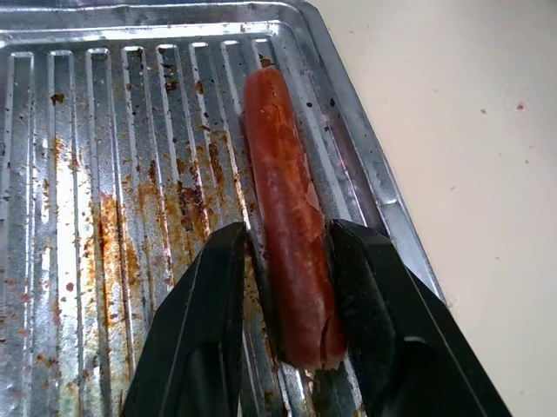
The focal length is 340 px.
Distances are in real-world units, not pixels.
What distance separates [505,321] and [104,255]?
0.403 feet

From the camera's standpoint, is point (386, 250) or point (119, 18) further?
point (119, 18)

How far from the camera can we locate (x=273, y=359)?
0.306 feet

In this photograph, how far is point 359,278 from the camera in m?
0.077

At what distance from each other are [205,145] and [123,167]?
29mm

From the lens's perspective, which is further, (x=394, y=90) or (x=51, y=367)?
(x=394, y=90)

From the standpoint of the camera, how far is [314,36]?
14.0 centimetres

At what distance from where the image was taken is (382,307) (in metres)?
0.064

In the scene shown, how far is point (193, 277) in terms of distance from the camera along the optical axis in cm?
7.3

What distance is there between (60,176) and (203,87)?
0.195ft

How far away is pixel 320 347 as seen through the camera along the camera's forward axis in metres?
0.079

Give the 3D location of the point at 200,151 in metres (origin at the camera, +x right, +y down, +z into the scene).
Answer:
(-0.025, -0.021, 0.120)

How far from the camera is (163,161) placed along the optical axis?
0.384 feet

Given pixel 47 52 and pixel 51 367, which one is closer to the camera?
pixel 51 367

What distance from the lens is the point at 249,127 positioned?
10.7 centimetres

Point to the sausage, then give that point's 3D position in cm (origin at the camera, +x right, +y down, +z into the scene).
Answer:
[287, 260], at (0.4, 1.3, 8.6)

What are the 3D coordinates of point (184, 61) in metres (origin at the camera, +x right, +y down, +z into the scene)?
(-0.034, -0.059, 0.135)

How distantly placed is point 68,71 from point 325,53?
99 millimetres
